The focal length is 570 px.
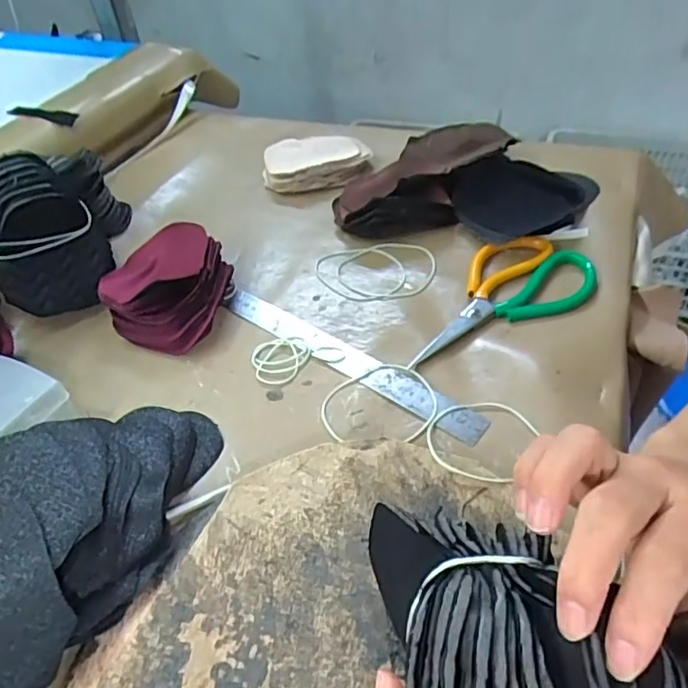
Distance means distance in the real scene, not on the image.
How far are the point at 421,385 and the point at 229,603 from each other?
0.643ft

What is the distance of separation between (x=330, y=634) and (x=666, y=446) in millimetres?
198

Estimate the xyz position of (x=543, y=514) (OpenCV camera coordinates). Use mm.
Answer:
(75, 64, 216)

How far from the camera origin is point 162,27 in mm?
1313

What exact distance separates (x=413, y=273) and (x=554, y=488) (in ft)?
1.053

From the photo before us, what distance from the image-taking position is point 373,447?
0.374 meters

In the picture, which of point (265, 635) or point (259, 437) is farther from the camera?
point (259, 437)

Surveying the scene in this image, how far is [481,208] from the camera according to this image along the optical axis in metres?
0.539

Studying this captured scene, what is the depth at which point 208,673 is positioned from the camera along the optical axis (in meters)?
0.288

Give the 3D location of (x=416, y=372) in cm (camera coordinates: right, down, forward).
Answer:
(5.4, 2.2, 43.1)

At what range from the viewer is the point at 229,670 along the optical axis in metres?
0.289

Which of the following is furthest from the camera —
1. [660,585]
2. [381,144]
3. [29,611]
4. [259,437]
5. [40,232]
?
[381,144]

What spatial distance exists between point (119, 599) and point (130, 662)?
0.032m

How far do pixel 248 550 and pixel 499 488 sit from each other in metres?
0.153

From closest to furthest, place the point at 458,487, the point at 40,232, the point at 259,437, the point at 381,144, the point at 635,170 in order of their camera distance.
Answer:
the point at 458,487
the point at 259,437
the point at 40,232
the point at 635,170
the point at 381,144

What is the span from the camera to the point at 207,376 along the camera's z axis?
0.445m

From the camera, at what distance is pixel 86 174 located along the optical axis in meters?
0.524

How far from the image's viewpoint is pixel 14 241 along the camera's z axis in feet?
1.460

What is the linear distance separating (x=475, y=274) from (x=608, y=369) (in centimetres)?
13.6

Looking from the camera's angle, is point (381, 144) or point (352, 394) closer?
point (352, 394)

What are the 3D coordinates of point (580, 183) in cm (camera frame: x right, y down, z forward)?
(23.3, -15.9, 56.6)

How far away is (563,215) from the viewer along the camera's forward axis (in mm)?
538
